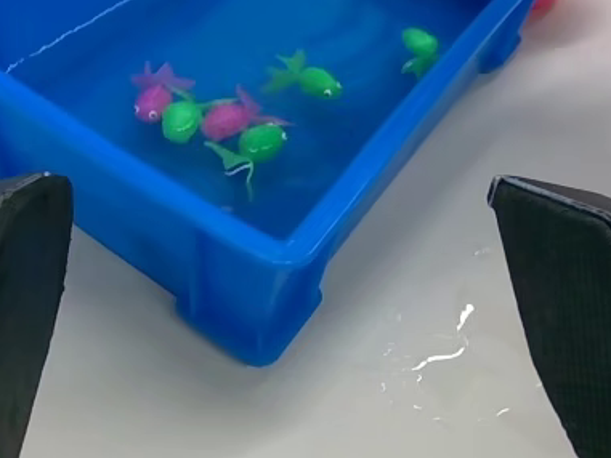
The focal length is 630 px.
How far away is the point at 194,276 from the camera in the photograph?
21.3 centimetres

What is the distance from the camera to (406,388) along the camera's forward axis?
25.8 cm

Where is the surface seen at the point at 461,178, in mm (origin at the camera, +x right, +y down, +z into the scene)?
(77, -25, 322)

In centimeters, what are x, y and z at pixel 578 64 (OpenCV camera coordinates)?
(16.5, -10.0, 39.2)

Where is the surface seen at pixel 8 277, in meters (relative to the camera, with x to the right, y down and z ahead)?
(-0.033, 0.006, 0.068)

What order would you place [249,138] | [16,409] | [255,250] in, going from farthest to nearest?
[249,138], [255,250], [16,409]

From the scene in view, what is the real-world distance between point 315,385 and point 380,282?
57mm

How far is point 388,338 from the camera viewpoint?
269mm

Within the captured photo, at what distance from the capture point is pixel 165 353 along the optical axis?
246mm

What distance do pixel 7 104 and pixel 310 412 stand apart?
0.160 m

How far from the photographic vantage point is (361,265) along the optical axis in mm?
284

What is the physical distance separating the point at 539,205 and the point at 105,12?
11.18 inches

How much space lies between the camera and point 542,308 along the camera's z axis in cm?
8.8

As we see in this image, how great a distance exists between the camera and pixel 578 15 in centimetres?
41.9

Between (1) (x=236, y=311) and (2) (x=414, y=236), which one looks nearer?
(1) (x=236, y=311)

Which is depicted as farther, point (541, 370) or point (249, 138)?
point (249, 138)

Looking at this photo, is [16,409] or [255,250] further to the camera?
[255,250]

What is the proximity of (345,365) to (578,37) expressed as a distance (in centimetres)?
27.8

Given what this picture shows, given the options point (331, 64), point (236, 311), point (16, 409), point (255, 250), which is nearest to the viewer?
point (16, 409)

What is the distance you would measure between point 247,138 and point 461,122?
0.412 ft

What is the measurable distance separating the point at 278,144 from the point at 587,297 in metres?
0.221

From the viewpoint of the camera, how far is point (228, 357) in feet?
0.822

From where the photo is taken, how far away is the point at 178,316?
25.5 centimetres
